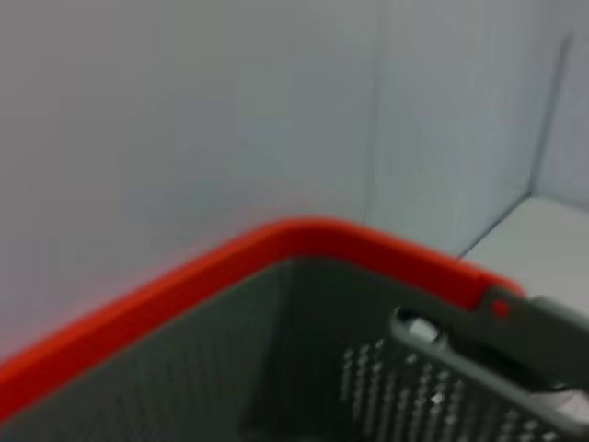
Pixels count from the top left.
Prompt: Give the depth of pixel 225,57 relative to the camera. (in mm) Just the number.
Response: 267

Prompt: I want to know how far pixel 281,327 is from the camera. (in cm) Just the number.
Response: 36.2

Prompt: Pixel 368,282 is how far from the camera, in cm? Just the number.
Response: 33.0

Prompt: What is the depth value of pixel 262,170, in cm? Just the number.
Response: 32.0

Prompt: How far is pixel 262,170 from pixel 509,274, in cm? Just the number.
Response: 38.9

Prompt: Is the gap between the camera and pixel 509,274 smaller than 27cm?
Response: No.

